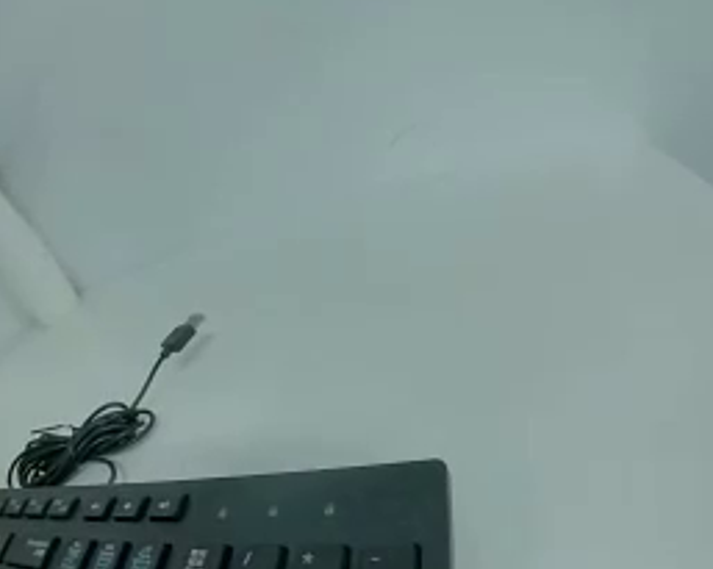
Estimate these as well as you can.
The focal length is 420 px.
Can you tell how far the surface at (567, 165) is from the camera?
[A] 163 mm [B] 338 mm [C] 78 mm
B
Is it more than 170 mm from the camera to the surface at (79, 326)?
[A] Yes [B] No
A
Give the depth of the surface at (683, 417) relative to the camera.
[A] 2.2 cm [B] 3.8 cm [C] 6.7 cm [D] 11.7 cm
D
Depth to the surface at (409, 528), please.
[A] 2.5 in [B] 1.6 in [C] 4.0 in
C
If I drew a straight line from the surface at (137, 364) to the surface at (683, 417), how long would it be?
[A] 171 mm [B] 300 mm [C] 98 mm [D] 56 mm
B
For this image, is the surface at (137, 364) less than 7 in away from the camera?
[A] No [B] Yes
A
